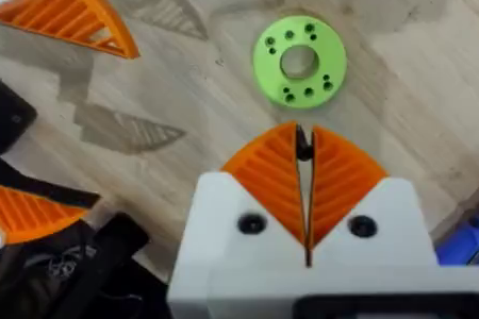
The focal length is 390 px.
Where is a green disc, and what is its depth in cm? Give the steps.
Position in the image: (295, 31)
Opposite edges: (253, 62), (346, 62)
Apparent span = 346 - 253 = 93 px
Actual span ≈ 8.8 cm
Distance = focal length * actual span / apparent span = 390 * 8.8 / 93 = 36.9 cm
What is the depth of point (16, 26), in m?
0.213
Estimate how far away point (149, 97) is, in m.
0.393
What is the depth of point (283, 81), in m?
0.371
